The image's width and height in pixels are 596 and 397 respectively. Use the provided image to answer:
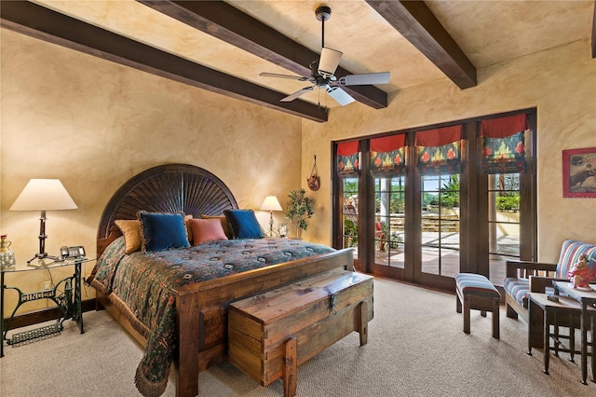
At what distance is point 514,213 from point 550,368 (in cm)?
203

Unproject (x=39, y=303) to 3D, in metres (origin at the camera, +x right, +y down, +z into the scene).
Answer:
(-2.85, 1.16, 3.08)

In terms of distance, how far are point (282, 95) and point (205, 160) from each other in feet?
5.47

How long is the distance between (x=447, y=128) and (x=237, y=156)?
3.40 m

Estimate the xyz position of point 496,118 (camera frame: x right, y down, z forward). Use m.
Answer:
(2.68, -1.07, 3.75)

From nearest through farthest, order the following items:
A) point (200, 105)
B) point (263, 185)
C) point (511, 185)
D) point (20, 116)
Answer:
point (20, 116)
point (511, 185)
point (200, 105)
point (263, 185)

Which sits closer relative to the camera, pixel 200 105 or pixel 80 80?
pixel 80 80

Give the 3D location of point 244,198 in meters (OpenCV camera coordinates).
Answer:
(-0.96, -0.01, 5.02)

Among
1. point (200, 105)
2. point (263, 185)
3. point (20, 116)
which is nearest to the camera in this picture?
point (20, 116)

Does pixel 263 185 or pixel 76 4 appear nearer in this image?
pixel 76 4

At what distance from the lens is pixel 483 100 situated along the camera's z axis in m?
3.76

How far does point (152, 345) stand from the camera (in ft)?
6.00

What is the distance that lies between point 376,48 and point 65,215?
13.4 ft

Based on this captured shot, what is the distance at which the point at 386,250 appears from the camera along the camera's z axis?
4875mm

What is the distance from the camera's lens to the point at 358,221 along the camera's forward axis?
524 centimetres

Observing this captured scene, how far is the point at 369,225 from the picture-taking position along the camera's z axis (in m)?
5.10

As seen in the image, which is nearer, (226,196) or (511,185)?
(511,185)

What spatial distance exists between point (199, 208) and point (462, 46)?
407 centimetres

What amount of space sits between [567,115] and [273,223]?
447 centimetres

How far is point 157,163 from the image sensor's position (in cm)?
394

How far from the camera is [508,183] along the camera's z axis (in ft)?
12.2

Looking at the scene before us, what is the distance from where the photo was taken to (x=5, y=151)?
2.83 metres

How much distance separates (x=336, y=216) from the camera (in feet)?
18.3
